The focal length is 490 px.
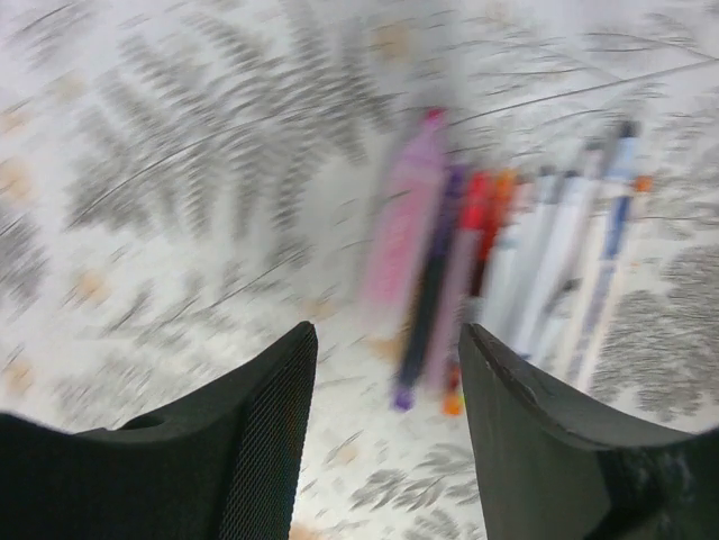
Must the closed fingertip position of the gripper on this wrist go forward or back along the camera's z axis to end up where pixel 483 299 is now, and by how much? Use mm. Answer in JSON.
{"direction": "forward", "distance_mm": 65}

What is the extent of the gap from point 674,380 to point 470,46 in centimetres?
18.2

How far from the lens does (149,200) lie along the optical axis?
0.749 ft

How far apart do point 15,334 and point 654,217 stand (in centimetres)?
30.8

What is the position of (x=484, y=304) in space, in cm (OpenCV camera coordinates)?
(5.6, 1.5, 21.4)

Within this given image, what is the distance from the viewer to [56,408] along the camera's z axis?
25.3 centimetres

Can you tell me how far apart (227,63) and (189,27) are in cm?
2.2

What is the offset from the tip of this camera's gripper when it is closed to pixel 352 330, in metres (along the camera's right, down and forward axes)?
(-0.012, 0.009, 0.083)

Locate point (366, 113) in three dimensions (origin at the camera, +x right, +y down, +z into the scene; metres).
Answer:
(0.003, -0.068, 0.212)

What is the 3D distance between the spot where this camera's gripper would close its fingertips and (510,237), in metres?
0.089

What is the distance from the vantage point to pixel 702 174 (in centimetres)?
20.3

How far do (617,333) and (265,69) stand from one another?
0.654 feet

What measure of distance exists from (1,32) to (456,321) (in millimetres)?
236

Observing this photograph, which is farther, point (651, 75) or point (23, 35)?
point (23, 35)

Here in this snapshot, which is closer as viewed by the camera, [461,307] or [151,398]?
[461,307]

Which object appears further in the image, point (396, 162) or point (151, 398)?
point (151, 398)

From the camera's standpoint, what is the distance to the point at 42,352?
24.8 cm

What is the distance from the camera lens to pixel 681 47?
195 millimetres

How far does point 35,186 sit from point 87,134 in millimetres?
35

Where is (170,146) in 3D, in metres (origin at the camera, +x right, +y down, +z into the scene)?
(-0.084, -0.055, 0.223)

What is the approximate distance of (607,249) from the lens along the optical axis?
7.94 inches

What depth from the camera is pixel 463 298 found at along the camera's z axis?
0.215m

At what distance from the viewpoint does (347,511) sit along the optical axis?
0.249 meters

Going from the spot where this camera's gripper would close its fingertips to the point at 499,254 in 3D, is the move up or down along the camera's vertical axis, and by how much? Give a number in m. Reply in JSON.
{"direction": "up", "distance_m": 0.027}

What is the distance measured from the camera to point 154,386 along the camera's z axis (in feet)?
0.806
